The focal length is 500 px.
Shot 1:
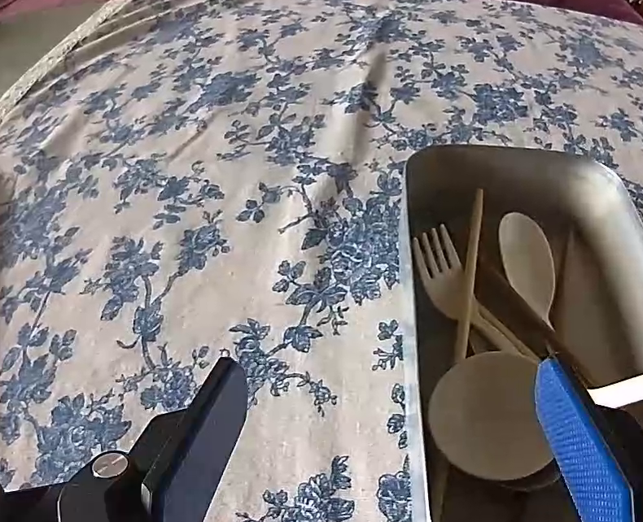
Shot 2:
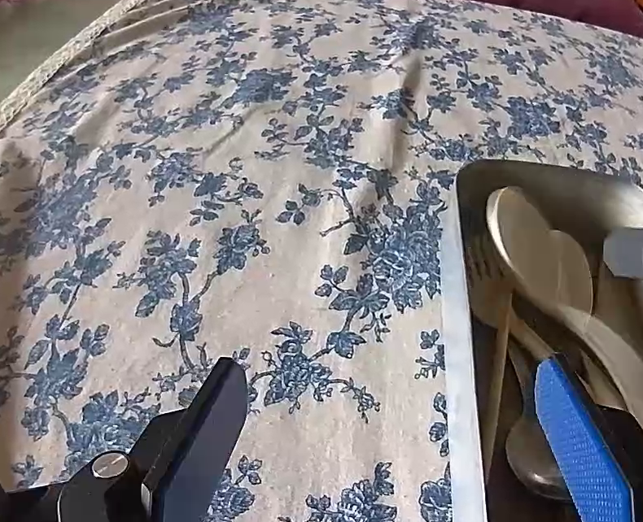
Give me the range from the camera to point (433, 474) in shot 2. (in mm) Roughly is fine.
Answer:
approximately 199 millimeters
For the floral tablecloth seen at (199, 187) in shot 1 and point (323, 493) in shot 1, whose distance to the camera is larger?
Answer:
the floral tablecloth seen at (199, 187) in shot 1
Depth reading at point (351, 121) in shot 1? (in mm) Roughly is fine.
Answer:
approximately 365 millimeters
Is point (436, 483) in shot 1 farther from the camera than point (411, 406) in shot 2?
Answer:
no
